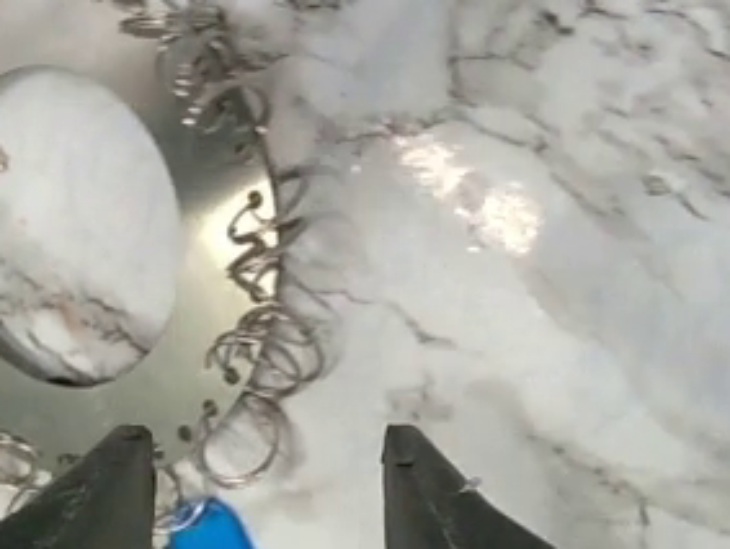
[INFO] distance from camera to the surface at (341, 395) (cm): 24.2
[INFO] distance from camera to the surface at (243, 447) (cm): 25.8
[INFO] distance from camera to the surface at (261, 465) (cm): 25.6
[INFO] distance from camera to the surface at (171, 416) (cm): 26.6
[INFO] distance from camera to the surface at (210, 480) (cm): 26.6
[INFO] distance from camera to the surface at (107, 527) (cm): 10.7
